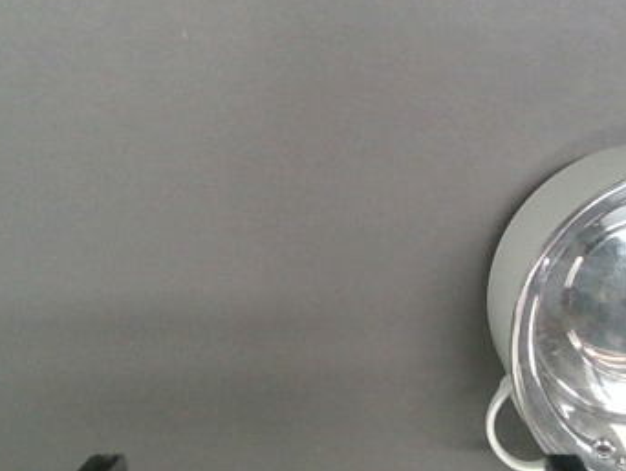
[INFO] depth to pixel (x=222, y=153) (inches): 23.7
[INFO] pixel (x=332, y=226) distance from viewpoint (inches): 23.8
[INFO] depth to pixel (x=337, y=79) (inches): 22.8
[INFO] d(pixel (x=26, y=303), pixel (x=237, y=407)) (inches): 8.2
